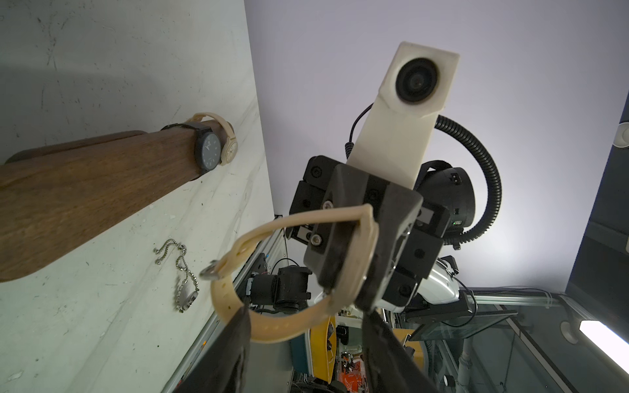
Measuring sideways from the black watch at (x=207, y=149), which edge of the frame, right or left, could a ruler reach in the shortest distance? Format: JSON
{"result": "left"}

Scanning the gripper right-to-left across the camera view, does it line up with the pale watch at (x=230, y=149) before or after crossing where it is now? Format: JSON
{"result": "after"}

